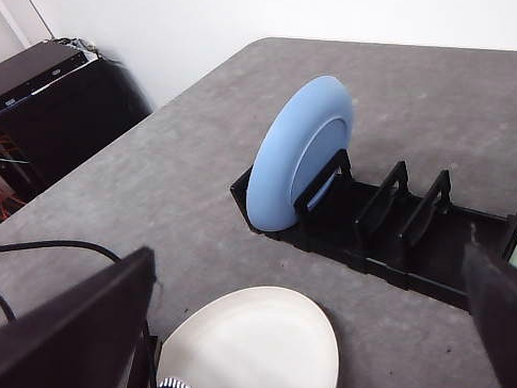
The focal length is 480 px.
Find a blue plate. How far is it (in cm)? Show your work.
Location: (311, 128)
Edges: (250, 222), (342, 86)
Apparent span = sqrt((342 - 250)^2 + (222 - 86)^2) = 164 px
Real span: about 18.4 cm
Distance = focal length * real span / apparent span = 480 * 18.4 / 164 = 53.9 cm
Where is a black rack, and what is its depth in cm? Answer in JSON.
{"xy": [415, 235], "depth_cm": 50.4}
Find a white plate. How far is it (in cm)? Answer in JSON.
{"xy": [259, 344], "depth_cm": 49.9}
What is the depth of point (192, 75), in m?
1.51
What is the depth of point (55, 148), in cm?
168.7
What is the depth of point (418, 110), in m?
0.75
